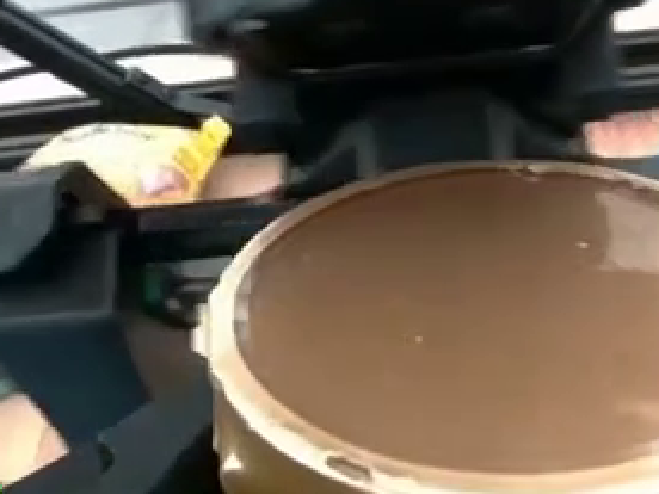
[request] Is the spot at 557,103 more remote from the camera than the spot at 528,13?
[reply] Yes.
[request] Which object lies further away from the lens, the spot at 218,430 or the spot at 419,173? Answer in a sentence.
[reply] As for the spot at 218,430 and the spot at 419,173, the farther away is the spot at 419,173.
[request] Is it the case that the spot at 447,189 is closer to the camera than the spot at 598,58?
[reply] Yes.
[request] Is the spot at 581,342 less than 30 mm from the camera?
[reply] No.
